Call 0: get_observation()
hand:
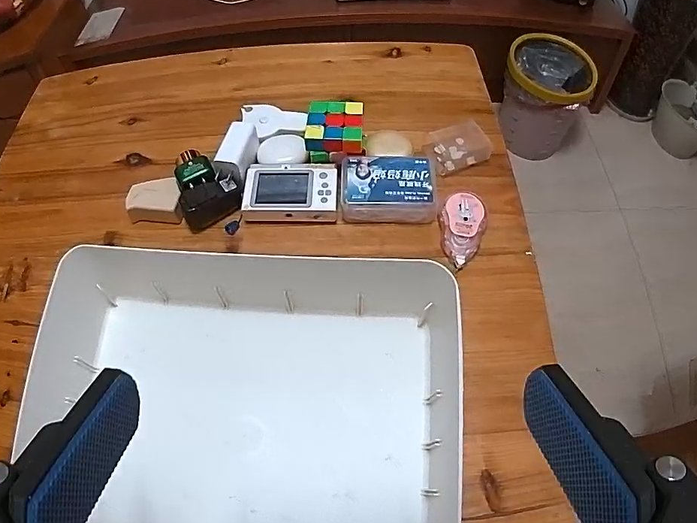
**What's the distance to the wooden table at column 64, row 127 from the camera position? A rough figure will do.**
About 0.53 metres

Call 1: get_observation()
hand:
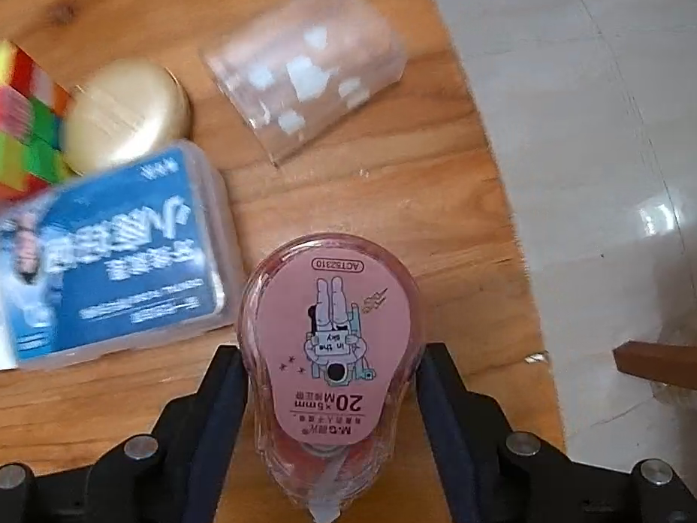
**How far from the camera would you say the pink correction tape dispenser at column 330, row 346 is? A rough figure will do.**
About 0.11 metres

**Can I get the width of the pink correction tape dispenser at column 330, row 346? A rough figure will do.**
About 0.04 metres

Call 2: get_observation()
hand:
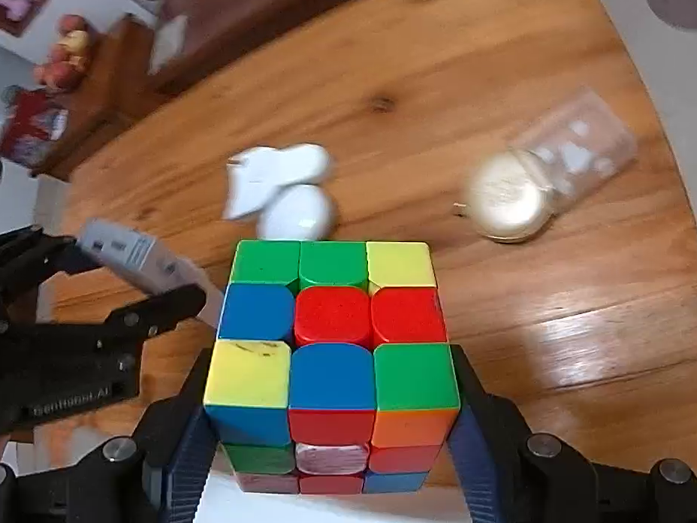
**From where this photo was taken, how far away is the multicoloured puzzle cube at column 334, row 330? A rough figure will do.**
About 0.10 metres

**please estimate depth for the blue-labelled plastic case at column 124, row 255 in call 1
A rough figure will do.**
About 0.13 metres

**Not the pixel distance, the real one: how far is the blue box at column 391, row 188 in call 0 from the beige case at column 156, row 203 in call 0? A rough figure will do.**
About 0.23 metres

